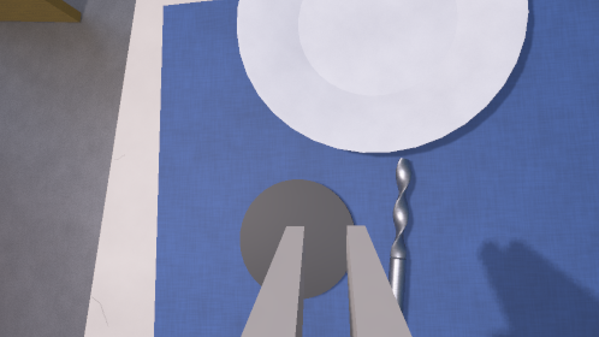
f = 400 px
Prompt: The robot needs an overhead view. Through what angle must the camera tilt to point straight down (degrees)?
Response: 15°

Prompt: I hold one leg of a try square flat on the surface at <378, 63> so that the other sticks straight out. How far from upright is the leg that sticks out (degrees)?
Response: 0°

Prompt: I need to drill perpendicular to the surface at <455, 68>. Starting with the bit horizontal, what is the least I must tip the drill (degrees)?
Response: 70°

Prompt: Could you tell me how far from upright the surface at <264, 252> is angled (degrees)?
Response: 90°

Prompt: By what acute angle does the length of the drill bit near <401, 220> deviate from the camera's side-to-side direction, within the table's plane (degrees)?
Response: 84°

